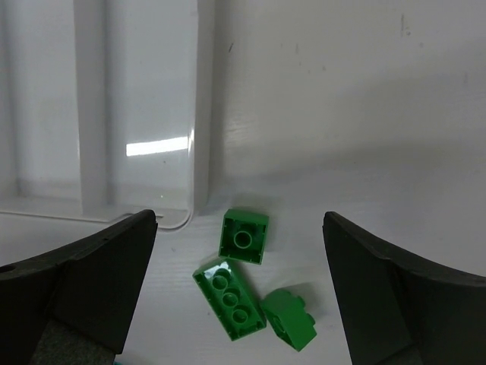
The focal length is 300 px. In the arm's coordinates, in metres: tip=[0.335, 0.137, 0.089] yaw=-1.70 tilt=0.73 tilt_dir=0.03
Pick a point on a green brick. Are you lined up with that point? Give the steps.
Green brick: at (222, 283)
Where the gripper would land, going straight down: (257, 190)
Error right in the picture ≈ -0.028 m
Error up in the picture ≈ -0.074 m
Picture right, in the arm's axes = (cos(yaw), sin(yaw)) = (cos(-1.70), sin(-1.70)) = (-0.129, -0.992)
Picture up, in the arm's axes = (-sin(yaw), cos(yaw)) = (0.992, -0.129)
Move = error right × picture right + error up × picture up = -0.028 × (-0.129, -0.992) + (-0.074) × (0.992, -0.129) = (-0.070, 0.037) m
New position = tip + move = (0.335, 0.137) + (-0.070, 0.037) = (0.265, 0.174) m
Distance to move = √((-0.070)² + 0.037²) = 0.079 m
Lined up (within 0.02 m)? 0.079 ≥ 0.02, so no
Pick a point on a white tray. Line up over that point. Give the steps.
White tray: at (105, 79)
Where the gripper would land, going straight down: (257, 190)
Error right in the picture ≈ -0.113 m
Error up in the picture ≈ 0.083 m
Picture right, in the arm's axes = (cos(yaw), sin(yaw)) = (cos(-1.70), sin(-1.70)) = (-0.129, -0.992)
Picture up, in the arm's axes = (-sin(yaw), cos(yaw)) = (0.992, -0.129)
Move = error right × picture right + error up × picture up = -0.113 × (-0.129, -0.992) + 0.083 × (0.992, -0.129) = (0.097, 0.101) m
New position = tip + move = (0.335, 0.137) + (0.097, 0.101) = (0.432, 0.238) m
Distance to move = √(0.097² + 0.101²) = 0.140 m
Lined up to begin with (within 0.02 m)? 0.140 ≥ 0.02, so no
